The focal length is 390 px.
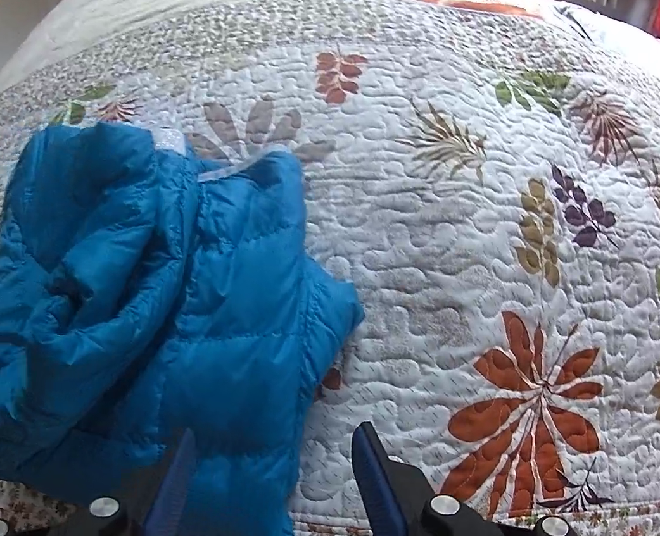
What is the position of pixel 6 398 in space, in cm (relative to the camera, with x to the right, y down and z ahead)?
(-18.1, 6.7, 15.4)

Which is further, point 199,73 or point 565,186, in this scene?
point 199,73

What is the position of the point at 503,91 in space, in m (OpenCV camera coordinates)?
(0.197, -0.203, 0.375)

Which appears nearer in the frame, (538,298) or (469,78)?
(538,298)

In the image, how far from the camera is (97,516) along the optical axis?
5.8 centimetres

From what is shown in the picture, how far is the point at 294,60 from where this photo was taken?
392mm

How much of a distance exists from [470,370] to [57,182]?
29.9cm

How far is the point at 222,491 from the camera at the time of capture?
174 mm

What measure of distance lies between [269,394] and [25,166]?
0.254 m

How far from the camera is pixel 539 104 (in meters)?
0.366

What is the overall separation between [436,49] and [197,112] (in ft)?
0.900

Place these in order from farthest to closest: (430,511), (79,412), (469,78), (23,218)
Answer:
(469,78) > (23,218) > (79,412) > (430,511)

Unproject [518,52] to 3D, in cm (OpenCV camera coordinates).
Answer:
(25.0, -28.7, 40.7)

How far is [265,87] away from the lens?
0.374 metres

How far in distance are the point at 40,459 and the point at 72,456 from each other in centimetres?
3.0

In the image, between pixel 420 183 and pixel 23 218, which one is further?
pixel 420 183

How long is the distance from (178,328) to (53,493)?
153mm

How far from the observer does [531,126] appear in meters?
0.344

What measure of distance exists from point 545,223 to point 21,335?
1.295 feet

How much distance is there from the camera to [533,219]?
0.943 feet

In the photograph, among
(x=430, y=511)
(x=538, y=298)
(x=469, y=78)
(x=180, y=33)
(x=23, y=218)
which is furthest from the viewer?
(x=180, y=33)

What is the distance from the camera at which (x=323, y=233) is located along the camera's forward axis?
286 millimetres

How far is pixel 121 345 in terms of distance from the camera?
0.539 feet
